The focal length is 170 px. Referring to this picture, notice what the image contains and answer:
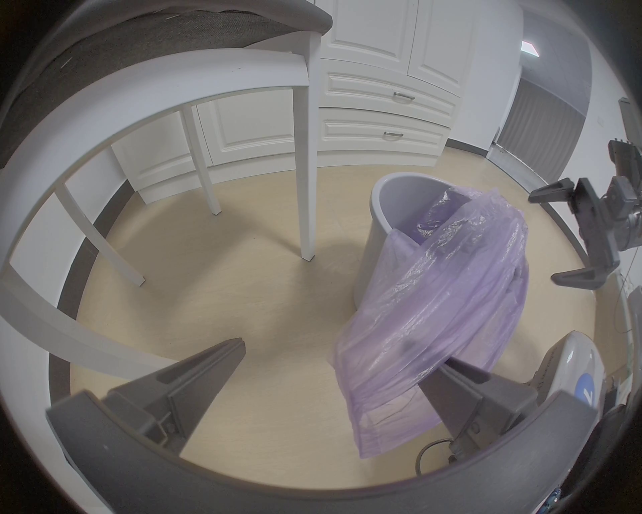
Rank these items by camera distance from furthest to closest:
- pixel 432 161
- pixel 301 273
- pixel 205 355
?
1. pixel 432 161
2. pixel 301 273
3. pixel 205 355

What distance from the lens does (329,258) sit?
0.436 metres

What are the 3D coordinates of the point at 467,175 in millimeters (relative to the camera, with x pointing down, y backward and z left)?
(-576, -914, -1037)

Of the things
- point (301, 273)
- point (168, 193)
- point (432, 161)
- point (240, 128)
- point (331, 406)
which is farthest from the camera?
point (432, 161)

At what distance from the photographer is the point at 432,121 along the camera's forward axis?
24.73 inches

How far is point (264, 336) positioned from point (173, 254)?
14.98 inches

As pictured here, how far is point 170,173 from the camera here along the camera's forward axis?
0.521 m

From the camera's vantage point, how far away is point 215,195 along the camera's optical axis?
0.595m

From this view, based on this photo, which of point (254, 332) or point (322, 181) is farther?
point (322, 181)

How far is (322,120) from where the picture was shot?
569 millimetres

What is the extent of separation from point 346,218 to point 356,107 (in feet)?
1.555

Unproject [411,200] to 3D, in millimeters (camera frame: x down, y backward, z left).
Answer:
(-97, -267, -155)

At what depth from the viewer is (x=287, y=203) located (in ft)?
1.861

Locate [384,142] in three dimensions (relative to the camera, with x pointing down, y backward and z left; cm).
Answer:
(-54.7, -70.3, -30.4)

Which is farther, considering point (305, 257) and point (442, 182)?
point (305, 257)

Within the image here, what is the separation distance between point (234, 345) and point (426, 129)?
107.9cm

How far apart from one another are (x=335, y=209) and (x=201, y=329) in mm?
504

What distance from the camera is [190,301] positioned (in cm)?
34.3

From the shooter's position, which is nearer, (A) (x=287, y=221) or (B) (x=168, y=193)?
(A) (x=287, y=221)

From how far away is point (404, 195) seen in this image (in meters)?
0.258

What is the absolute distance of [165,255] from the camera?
417 mm

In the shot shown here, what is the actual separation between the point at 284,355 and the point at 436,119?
1.140 metres

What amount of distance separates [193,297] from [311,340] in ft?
0.958
